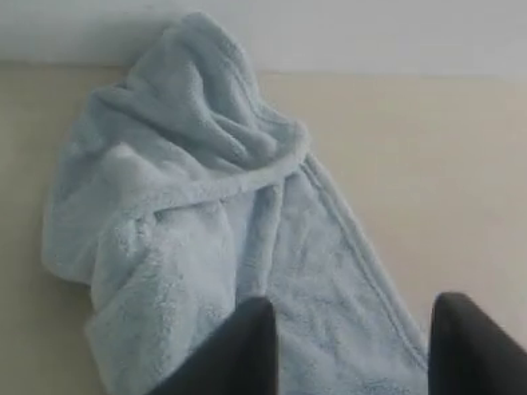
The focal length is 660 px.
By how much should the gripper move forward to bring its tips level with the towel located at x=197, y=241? The towel located at x=197, y=241 is 12.4 inches ahead.
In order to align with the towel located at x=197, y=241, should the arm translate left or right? Pretty sure it's left.
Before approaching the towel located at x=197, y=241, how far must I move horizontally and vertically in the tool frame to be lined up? It's 4.3 inches left and 4.6 inches down in the gripper's frame.
